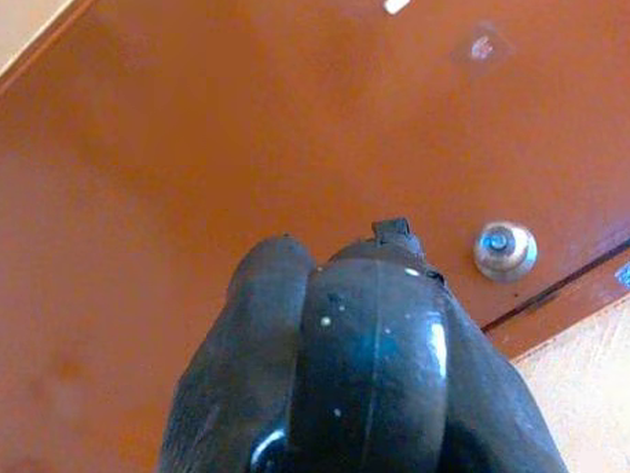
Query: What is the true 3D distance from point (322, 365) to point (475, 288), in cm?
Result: 51.5 cm
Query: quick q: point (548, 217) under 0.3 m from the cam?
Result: nope
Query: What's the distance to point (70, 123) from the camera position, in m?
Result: 0.857 m
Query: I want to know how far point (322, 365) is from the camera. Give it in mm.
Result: 58 mm
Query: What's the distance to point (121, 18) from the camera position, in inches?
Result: 32.9 in
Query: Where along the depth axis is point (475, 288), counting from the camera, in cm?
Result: 54.8 cm
